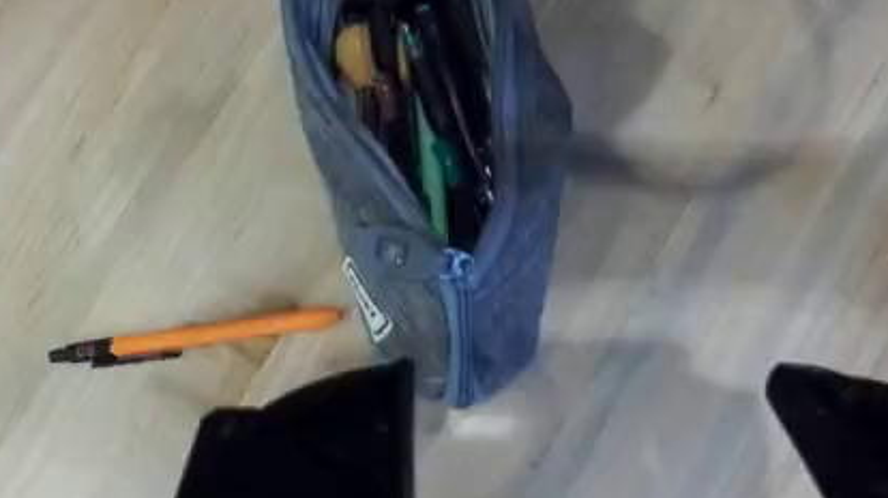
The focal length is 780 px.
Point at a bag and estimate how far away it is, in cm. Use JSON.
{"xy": [453, 301], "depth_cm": 29.9}
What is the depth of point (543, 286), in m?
0.350
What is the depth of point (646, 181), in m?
0.385
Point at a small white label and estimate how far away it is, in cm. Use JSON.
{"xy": [376, 323], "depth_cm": 34.1}
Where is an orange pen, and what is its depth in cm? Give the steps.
Pixel: (144, 346)
Opposite edges: (52, 361), (341, 317)
Span in the image = √((341 − 52)² + (361 − 317)²) = 292 px
Real span ≈ 14.6 cm
Depth = focal length × real span / span in the image = 780 × 14.6 / 292 = 39.0 cm
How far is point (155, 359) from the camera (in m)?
0.386
